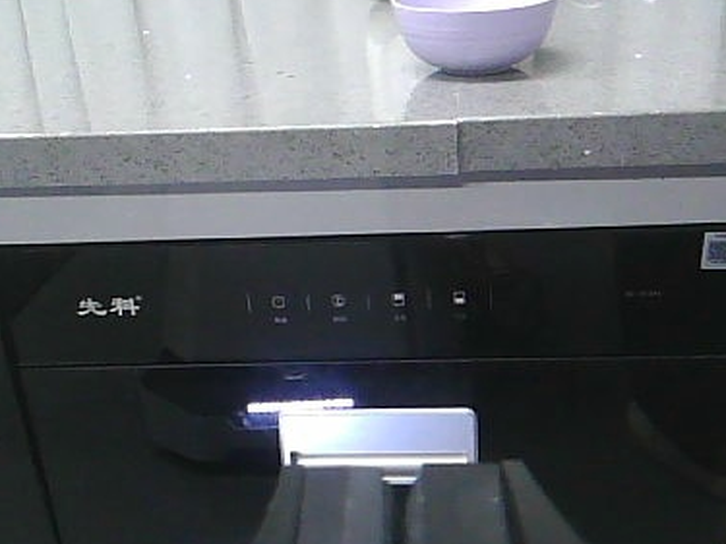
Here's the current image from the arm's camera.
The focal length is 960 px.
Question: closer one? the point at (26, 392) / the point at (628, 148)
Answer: The point at (628, 148) is nearer.

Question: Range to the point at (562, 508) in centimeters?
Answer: Approximately 80.9 cm.

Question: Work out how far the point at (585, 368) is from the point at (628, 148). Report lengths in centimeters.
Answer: It's about 18.8 cm.

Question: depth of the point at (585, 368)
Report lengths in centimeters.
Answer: Its depth is about 75.9 cm.

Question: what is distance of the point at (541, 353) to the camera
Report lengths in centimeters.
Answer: Estimated at 75.8 cm.

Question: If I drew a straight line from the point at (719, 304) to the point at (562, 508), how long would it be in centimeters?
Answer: ~22.0 cm

